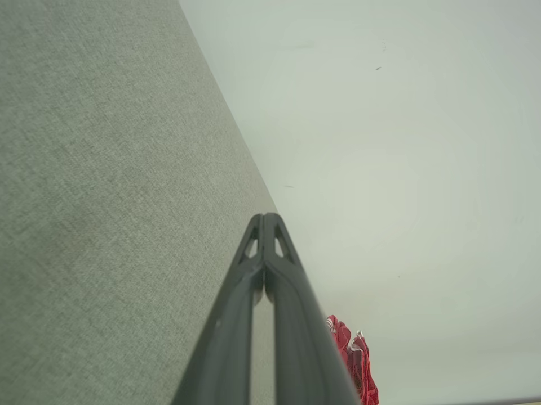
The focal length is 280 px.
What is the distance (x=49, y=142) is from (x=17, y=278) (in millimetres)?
73

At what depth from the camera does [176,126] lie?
0.879 ft

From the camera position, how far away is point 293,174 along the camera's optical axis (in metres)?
0.649

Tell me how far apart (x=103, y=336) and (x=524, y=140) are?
766 millimetres

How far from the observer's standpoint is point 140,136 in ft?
0.677

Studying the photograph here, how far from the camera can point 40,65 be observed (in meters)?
0.145

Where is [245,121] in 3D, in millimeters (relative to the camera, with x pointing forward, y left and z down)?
(588, 54, -174)

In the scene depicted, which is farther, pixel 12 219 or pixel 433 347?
pixel 433 347

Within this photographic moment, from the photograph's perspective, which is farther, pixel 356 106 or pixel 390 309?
pixel 390 309

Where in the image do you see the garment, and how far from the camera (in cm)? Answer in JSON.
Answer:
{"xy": [356, 360], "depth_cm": 55.8}

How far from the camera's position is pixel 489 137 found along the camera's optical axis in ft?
1.883

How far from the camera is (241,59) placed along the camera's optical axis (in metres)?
0.526

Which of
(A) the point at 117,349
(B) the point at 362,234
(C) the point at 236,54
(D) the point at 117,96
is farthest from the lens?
(B) the point at 362,234

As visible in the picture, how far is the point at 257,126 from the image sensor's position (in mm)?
594

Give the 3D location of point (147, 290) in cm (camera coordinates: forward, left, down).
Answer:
(17.4, 8.2, 5.9)

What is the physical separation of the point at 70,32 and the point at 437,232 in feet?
2.540

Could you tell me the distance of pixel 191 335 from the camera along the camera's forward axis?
0.657 ft

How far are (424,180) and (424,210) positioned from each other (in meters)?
0.076
